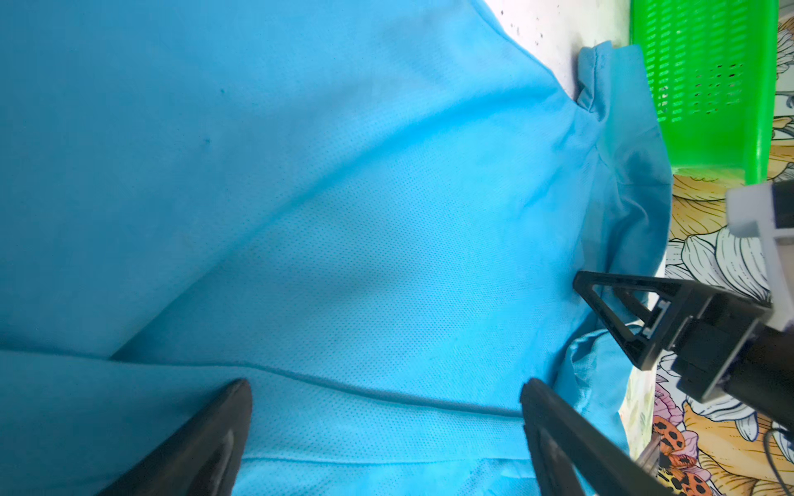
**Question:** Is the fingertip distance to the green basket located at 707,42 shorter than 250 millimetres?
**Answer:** nope

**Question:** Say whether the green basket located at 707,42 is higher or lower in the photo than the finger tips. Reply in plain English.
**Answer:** In the photo, the green basket located at 707,42 appears higher than the finger tips.

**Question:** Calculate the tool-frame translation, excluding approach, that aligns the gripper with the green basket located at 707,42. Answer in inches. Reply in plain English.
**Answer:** The sideways and vertical offset from the gripper's axis to the green basket located at 707,42 is 11.9 inches to the right and 4.9 inches up.

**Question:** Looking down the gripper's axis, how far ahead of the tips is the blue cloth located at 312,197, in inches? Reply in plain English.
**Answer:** The along-axis distance from the fingertips to the blue cloth located at 312,197 works out to 1.6 inches.

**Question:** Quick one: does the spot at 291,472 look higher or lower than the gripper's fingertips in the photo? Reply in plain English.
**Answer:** The spot at 291,472 is lower in the photo.

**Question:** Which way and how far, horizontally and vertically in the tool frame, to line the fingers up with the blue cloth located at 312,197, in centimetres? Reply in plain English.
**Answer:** The sideways and vertical offset from the gripper's axis to the blue cloth located at 312,197 is 2.7 centimetres to the left and 5.3 centimetres up.

